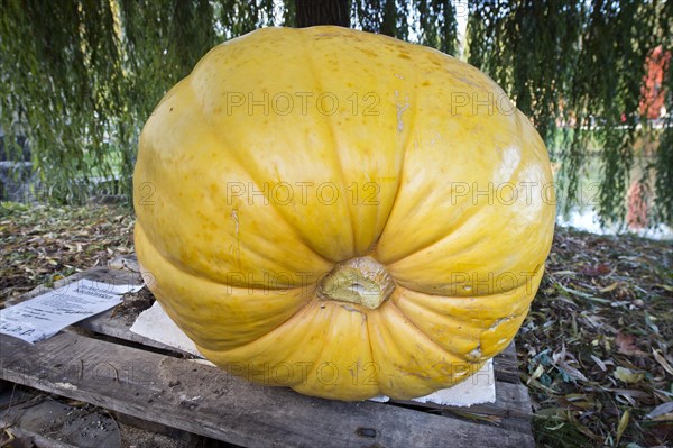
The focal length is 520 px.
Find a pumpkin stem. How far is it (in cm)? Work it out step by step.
Position in the image: (358, 283)
Endpoints: (320, 284), (394, 282)
Size in pixels = √((394 - 320)² + (284 - 282)²) = 74 px
Real size ≈ 14.6 cm
Distance from the camera = focal length × real size / size in pixels = 520 × 14.6 / 74 = 102.6 cm
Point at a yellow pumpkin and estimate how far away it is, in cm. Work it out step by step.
Position in the image: (342, 212)
Endpoints: (137, 165), (544, 259)
Size in pixels = √((544 - 137)² + (259 - 165)²) = 418 px
Real size ≈ 79.7 cm
Distance from the camera = focal length × real size / size in pixels = 520 × 79.7 / 418 = 99.1 cm
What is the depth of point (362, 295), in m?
1.02
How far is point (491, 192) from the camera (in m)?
0.96
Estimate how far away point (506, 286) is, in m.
1.02
